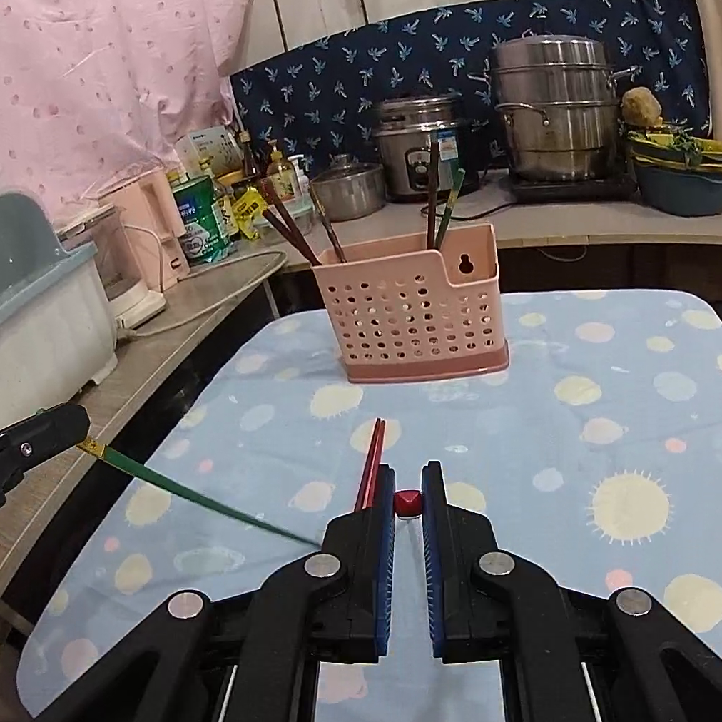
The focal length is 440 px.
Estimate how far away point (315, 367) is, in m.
0.553
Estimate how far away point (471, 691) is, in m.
0.212
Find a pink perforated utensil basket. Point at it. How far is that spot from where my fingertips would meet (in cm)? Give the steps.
Where the fingertips would meet: pixel (413, 492), depth: about 12.9 cm
Pink perforated utensil basket: pixel (412, 311), depth: about 44.5 cm
Ahead = object depth - fingertip depth = 44.5 - 12.9 = 31.6 cm
Right of the fingertips: about 0.2 cm
Down from the fingertips: about -9.6 cm
Total distance = sqrt(ahead^2 + right^2 + down^2) = sqrt(31.6^2 + 0.2^2 + (-9.6)^2) = 33.0 cm
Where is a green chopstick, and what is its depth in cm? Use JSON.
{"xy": [460, 175], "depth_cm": 37.5}
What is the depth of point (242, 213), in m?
1.092
